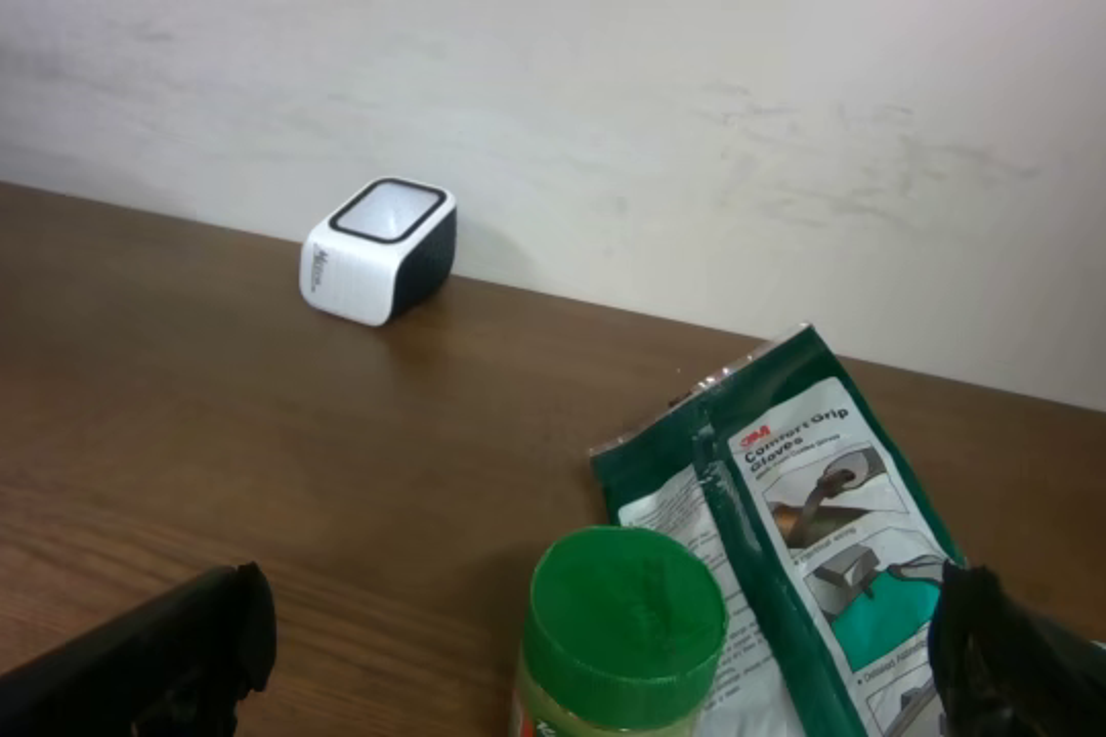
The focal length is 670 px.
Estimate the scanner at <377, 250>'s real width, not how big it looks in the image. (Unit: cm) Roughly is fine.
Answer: Just about 12 cm.
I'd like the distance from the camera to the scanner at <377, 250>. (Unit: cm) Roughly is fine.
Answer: 51 cm.
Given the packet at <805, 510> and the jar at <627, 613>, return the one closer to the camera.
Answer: The nearer one is the jar.
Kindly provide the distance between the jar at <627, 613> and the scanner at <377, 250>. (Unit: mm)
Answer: Roughly 387 mm.
